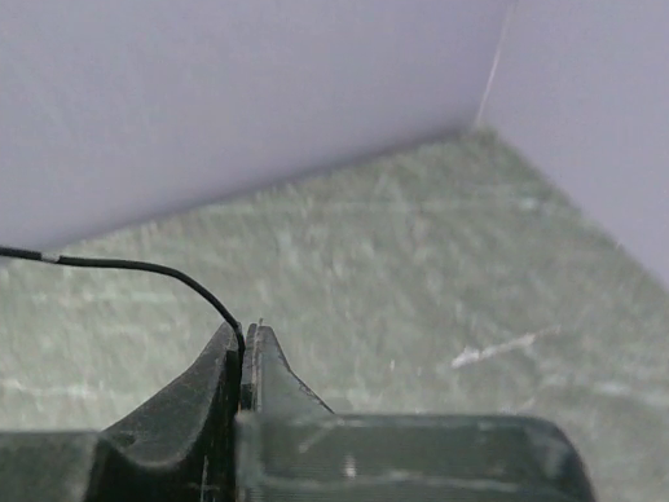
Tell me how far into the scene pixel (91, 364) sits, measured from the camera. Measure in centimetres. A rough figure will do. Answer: 48
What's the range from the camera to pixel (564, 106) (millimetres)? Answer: 615
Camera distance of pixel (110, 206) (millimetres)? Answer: 587
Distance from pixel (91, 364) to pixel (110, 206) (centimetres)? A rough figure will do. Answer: 19
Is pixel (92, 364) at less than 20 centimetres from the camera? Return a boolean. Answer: False
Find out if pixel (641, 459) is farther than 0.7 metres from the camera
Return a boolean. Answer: False
